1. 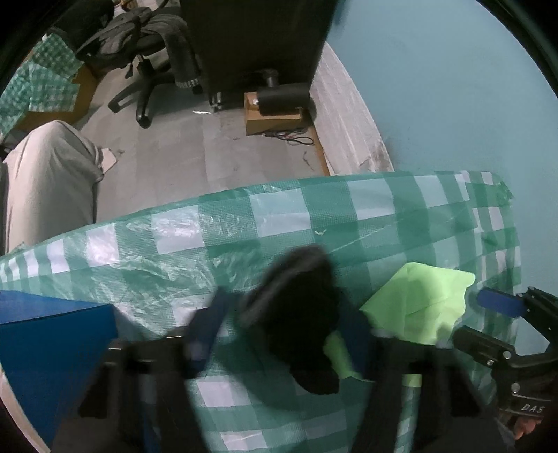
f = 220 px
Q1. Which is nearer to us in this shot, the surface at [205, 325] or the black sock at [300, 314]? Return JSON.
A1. {"value": "surface at [205, 325]"}

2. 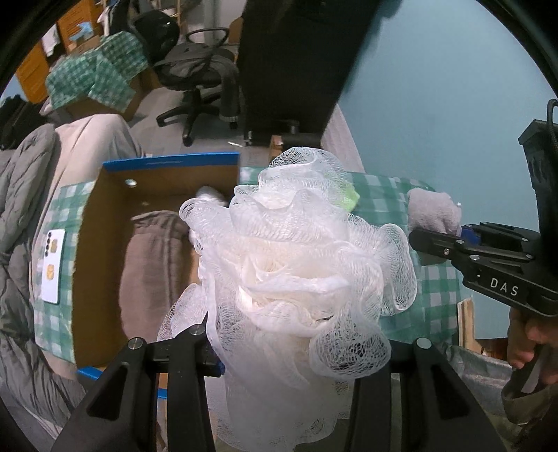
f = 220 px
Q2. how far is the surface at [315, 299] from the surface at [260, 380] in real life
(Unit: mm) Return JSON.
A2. {"value_mm": 40}

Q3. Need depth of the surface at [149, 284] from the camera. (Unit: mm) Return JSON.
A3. {"value_mm": 249}

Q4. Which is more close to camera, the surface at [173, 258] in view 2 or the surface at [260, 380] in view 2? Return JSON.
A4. {"value": "surface at [260, 380] in view 2"}

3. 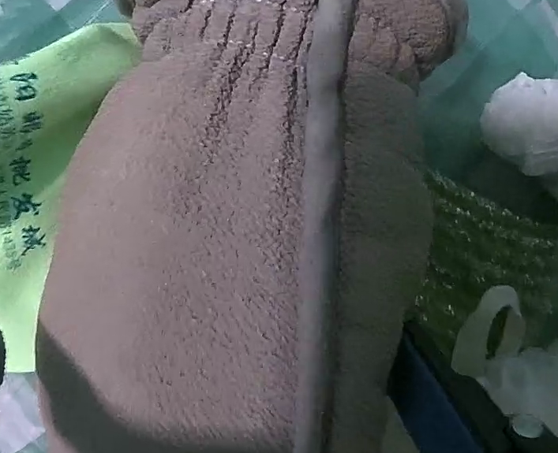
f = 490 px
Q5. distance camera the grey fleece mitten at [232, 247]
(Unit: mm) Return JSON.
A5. {"value_mm": 90}

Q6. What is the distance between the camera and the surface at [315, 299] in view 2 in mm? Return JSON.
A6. {"value_mm": 79}

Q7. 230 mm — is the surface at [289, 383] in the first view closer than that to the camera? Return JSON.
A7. {"value": true}

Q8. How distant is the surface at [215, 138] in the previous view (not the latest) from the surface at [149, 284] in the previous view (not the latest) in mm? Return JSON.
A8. {"value_mm": 1256}

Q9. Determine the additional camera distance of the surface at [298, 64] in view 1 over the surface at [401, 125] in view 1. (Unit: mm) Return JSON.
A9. {"value_mm": 278}

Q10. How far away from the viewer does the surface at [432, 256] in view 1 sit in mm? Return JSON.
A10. {"value_mm": 145}

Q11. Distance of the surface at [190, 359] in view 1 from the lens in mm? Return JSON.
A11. {"value_mm": 67}

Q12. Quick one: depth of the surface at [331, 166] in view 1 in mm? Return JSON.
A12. {"value_mm": 849}

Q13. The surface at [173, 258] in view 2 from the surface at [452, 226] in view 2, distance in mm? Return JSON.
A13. {"value_mm": 323}

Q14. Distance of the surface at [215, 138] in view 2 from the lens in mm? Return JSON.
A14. {"value_mm": 1267}

